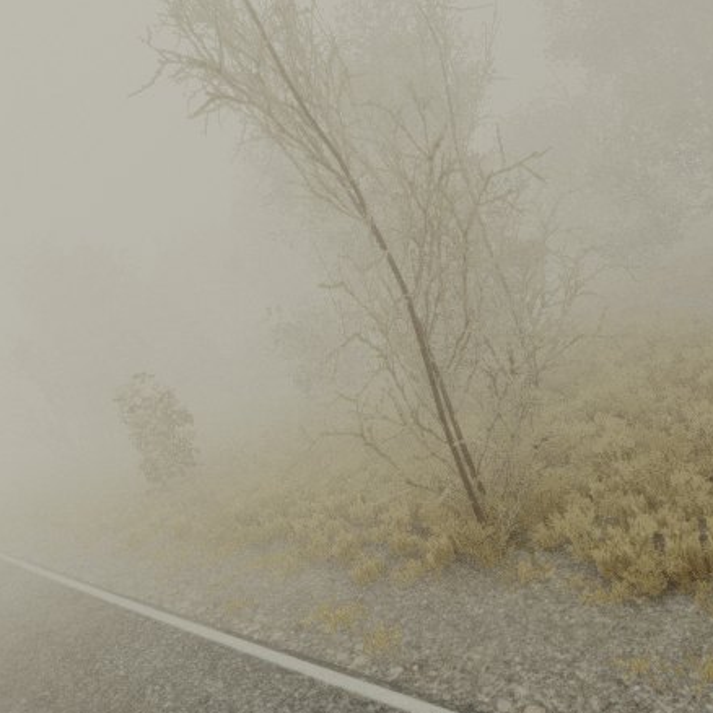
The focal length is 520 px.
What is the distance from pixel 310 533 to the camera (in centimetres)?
895

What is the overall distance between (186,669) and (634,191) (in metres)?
25.2

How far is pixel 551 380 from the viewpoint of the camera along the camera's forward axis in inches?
578

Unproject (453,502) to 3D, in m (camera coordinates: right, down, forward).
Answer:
(1.45, 2.22, 7.95)

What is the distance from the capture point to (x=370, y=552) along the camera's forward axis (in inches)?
314

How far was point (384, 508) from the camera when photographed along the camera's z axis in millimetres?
9453

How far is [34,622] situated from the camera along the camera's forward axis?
30.0ft

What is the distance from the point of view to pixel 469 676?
502 cm

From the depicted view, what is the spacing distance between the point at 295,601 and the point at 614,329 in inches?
512

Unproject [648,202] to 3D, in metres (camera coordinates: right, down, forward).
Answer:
(12.58, -6.64, 23.13)

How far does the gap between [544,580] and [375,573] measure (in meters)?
2.28

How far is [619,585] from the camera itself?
17.9 ft

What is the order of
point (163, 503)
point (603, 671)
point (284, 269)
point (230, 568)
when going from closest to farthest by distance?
point (603, 671) < point (230, 568) < point (163, 503) < point (284, 269)

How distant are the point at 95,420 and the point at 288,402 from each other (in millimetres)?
13431

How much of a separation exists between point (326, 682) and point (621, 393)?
7719 millimetres

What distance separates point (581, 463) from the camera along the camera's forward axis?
8.74 m

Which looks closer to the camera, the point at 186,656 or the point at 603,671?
the point at 603,671

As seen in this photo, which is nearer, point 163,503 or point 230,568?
point 230,568

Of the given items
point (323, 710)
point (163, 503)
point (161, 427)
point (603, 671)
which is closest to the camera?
point (603, 671)

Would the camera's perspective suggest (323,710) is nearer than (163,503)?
Yes

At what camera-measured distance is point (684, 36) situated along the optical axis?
24.4 meters

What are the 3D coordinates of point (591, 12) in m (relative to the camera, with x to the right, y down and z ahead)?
(9.44, -13.89, 21.54)
